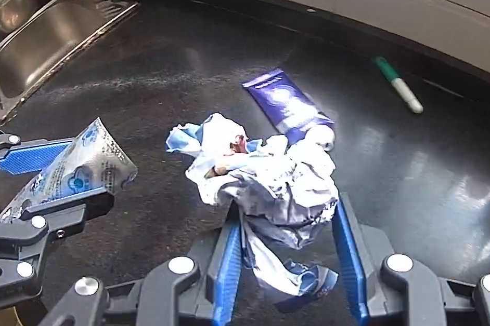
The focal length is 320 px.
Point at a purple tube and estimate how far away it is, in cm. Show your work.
Position in the image: (284, 104)
Opposite edges: (271, 122), (303, 93)
Size in the image = √((303 - 271)² + (122 - 93)²) = 43 px
True size ≈ 5.3 cm
Distance = focal length · true size / size in the image = 320 · 5.3 / 43 = 39.4 cm
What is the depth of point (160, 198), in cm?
31.6
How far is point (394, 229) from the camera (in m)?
0.28
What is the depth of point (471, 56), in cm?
34.0
